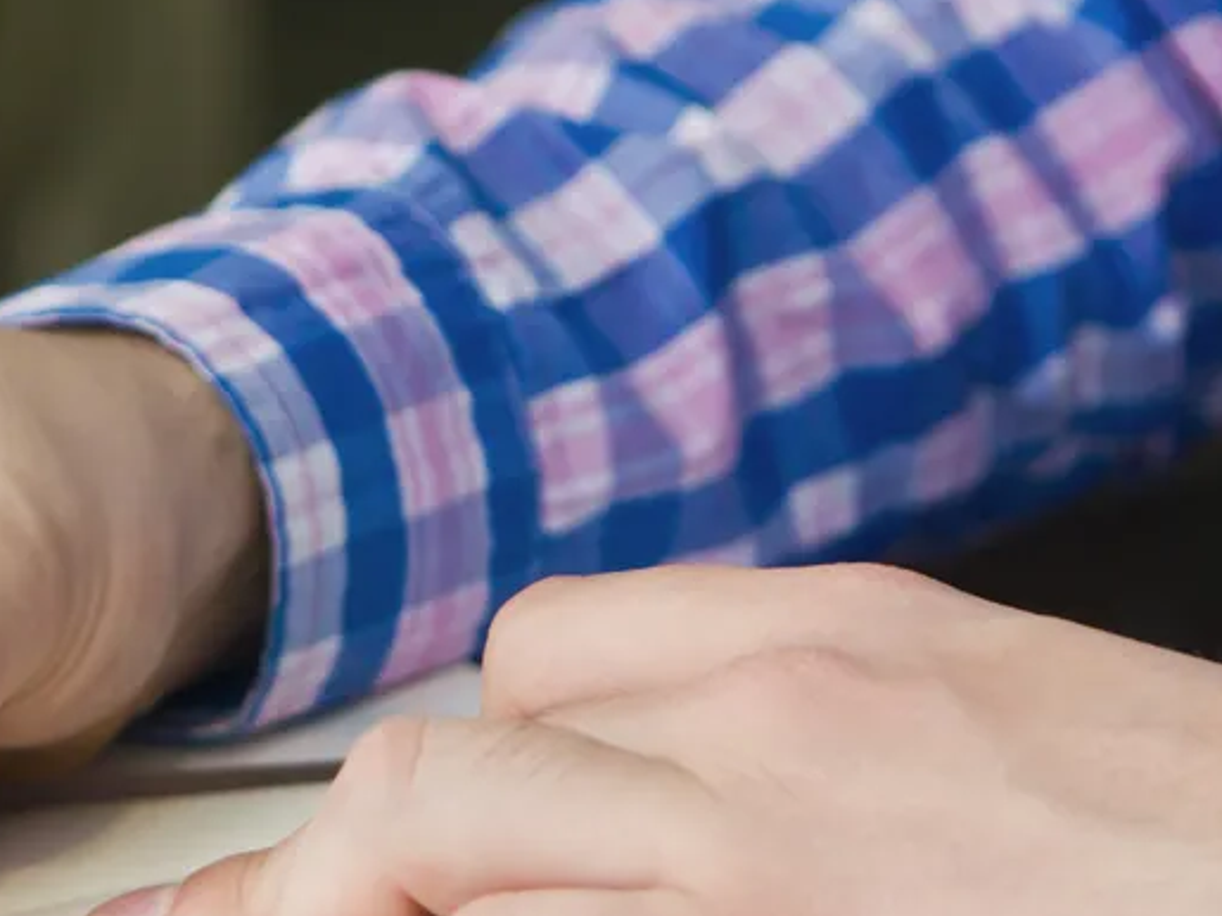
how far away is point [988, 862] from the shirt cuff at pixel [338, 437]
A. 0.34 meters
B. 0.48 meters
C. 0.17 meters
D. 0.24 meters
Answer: C
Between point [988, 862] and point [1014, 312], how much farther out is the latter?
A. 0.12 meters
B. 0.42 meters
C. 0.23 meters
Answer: C
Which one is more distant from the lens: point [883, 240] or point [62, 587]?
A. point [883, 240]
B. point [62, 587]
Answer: A
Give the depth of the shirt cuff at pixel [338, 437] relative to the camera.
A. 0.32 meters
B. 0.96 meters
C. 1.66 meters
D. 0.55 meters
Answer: D
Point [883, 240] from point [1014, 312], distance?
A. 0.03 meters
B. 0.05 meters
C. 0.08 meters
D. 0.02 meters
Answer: A
